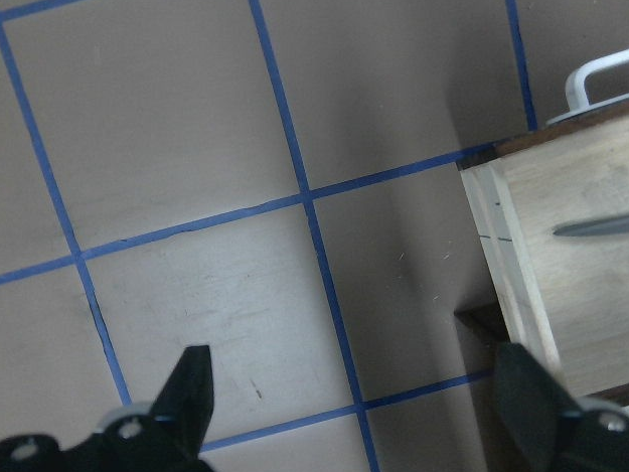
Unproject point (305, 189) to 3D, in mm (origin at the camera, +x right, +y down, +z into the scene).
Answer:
(-9, -48, 477)

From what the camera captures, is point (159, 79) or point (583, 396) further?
point (159, 79)

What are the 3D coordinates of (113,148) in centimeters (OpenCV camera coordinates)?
(-20.3, -8.8, 47.0)

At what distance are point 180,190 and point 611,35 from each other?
1.548ft

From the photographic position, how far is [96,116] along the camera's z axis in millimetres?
468

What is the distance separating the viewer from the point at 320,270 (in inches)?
19.10

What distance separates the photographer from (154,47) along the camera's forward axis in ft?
1.533

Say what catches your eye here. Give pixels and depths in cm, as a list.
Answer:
- drawer (492, 256): 41.2 cm

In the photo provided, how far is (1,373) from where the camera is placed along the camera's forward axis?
19.04 inches

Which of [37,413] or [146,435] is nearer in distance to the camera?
[146,435]

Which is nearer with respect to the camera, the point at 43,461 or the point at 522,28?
the point at 43,461

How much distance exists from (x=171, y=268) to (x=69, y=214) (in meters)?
0.115

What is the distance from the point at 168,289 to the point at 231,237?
8.5 cm

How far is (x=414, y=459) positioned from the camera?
504 millimetres

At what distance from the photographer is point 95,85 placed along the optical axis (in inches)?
18.41

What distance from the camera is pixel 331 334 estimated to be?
0.491 meters

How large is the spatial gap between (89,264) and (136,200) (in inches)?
3.21

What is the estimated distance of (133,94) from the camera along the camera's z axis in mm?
468
